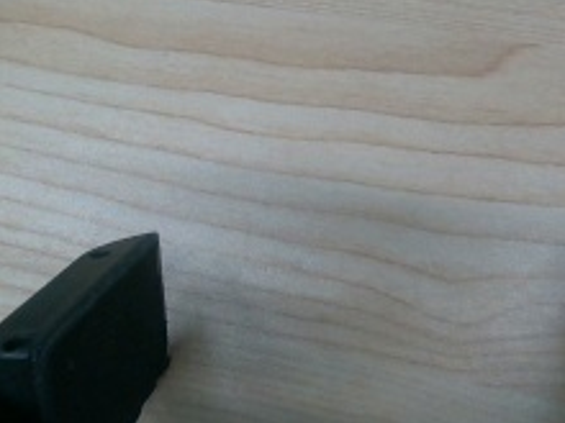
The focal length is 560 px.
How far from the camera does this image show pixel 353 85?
13.1cm

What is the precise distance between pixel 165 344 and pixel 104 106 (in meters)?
0.061

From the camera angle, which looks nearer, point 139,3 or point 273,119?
point 273,119

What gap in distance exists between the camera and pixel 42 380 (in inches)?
2.38

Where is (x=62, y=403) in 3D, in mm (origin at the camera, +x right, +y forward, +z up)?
(-24, 64, -22)

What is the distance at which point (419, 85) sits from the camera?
0.425ft

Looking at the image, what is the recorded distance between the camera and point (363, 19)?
5.59 inches

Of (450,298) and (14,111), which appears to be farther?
(14,111)

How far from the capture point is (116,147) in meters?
0.127

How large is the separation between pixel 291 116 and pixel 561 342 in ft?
0.241

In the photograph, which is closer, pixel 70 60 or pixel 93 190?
pixel 93 190

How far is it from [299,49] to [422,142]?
0.040 metres

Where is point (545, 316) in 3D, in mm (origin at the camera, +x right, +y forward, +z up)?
(49, 99, -20)

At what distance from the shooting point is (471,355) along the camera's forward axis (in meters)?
0.097

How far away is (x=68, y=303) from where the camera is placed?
0.069 m

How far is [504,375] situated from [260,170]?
0.064 m

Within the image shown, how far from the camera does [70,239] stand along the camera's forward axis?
0.381 ft

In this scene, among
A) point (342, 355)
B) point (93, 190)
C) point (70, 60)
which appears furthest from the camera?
point (70, 60)

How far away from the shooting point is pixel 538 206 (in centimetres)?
11.1

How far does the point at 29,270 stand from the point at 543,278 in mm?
100

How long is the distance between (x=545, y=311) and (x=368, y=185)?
1.69 inches

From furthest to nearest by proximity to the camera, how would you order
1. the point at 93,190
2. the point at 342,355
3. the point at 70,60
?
the point at 70,60 > the point at 93,190 > the point at 342,355

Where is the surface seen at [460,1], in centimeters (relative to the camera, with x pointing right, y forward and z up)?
(4.6, 14.3, 5.4)
